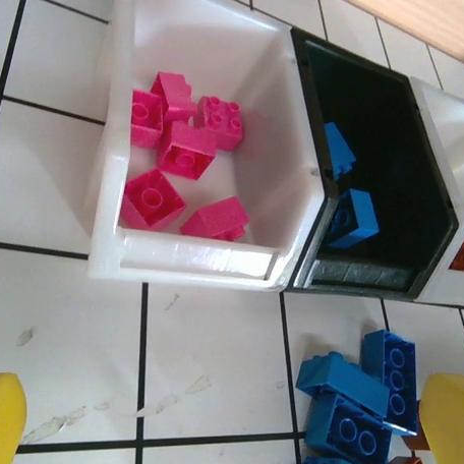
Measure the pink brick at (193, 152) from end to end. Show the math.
Actual span ≈ 3.6 cm
Endpoints: (160, 143), (213, 158)
Apparent span = √((213 − 160)² + (158 − 143)²) = 55 px
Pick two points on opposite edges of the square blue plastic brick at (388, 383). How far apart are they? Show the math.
Actual span ≈ 6.4 cm
Endpoints: (387, 331), (390, 426)
Apparent span = √((390 − 387)² + (426 − 331)²) = 95 px
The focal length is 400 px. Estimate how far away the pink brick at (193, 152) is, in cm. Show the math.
Depth = focal length × actual span ÷ apparent span = 400 × 3.6 ÷ 55 = 26.2 cm
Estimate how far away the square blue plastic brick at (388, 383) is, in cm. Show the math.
Depth = focal length × actual span ÷ apparent span = 400 × 6.4 ÷ 95 = 26.9 cm
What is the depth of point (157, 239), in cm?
20.9
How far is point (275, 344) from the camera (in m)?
0.27
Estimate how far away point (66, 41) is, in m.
0.29
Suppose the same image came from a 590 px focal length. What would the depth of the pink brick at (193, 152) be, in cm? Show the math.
Depth = focal length × actual span ÷ apparent span = 590 × 3.6 ÷ 55 = 38.6 cm
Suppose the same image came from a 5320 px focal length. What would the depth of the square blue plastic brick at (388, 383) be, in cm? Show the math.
Depth = focal length × actual span ÷ apparent span = 5320 × 6.4 ÷ 95 = 358.4 cm
